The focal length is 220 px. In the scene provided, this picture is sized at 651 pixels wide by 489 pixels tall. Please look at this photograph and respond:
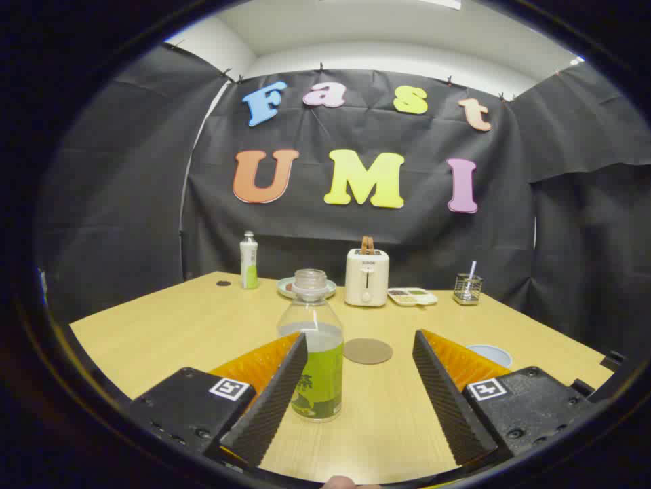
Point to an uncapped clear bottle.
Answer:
(313, 352)

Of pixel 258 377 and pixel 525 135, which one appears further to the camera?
pixel 525 135

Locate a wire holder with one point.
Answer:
(467, 287)

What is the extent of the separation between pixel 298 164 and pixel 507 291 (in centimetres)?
123.1

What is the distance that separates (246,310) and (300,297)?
16.44 inches

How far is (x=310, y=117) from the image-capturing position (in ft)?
2.923

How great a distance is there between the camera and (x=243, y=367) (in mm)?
94

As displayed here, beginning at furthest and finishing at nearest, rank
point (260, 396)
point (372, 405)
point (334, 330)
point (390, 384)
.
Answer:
point (390, 384) → point (372, 405) → point (334, 330) → point (260, 396)

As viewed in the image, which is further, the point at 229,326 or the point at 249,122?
the point at 249,122

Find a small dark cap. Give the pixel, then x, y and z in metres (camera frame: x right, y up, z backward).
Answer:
(222, 282), at (-0.392, -0.158, -0.744)

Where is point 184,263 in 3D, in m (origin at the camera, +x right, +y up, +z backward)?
(-0.696, -0.095, -0.889)

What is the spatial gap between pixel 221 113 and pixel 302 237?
0.942 m

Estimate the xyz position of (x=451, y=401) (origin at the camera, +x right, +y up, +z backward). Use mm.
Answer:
(49, -77, -56)

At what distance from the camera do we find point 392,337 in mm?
403

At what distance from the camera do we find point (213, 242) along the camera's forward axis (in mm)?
919

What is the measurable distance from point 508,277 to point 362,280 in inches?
32.11

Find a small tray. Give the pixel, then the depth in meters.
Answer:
(411, 296), 0.645 meters

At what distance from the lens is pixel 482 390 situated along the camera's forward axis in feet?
0.161

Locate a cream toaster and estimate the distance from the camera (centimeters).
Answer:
(367,276), 58.7 centimeters

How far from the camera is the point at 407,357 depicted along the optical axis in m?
0.318

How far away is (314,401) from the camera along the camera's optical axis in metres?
0.162

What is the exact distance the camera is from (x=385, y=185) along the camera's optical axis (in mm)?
867

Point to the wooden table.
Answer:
[161, 339]
